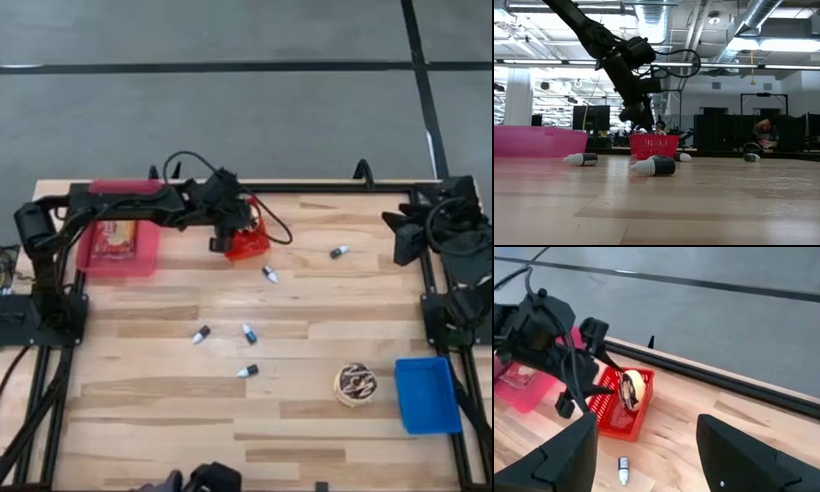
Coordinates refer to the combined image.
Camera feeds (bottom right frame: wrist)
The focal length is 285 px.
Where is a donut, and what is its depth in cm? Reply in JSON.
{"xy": [634, 388], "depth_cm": 55.5}
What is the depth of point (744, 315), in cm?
186.7
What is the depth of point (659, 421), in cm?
57.5
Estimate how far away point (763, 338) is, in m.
1.701
